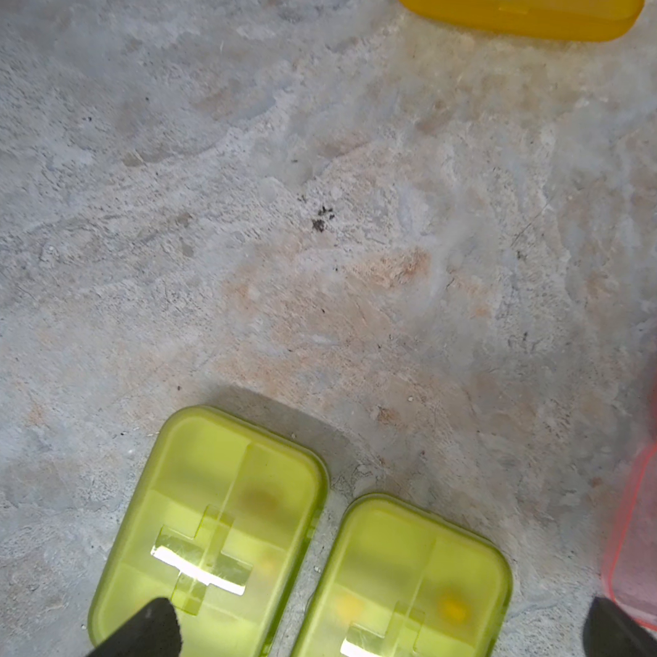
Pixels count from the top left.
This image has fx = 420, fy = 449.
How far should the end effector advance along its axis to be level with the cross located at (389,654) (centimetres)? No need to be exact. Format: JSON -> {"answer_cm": 4}
